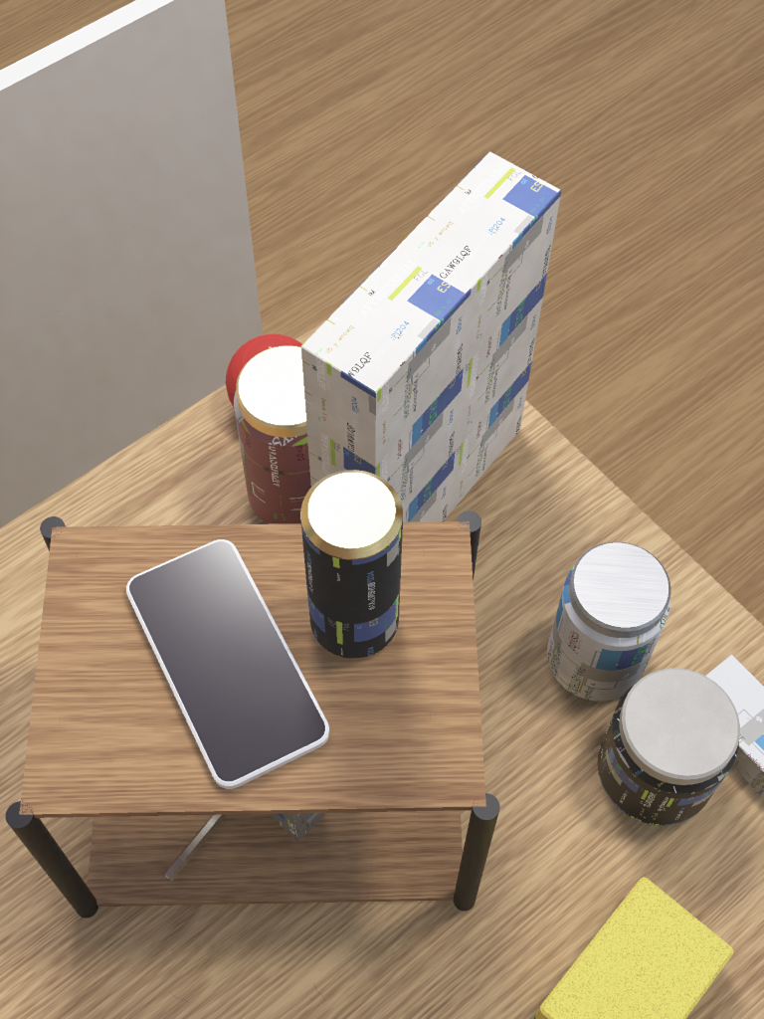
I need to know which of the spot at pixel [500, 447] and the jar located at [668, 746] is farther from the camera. spot at pixel [500, 447]
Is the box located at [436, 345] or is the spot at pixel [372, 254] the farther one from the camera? spot at pixel [372, 254]
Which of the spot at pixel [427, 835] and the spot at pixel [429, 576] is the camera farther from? spot at pixel [427, 835]
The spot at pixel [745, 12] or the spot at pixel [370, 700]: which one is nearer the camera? spot at pixel [370, 700]
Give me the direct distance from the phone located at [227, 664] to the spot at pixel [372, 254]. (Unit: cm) 148.4
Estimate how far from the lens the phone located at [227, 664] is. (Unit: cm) 79.4
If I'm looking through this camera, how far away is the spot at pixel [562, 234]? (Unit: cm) 221.3
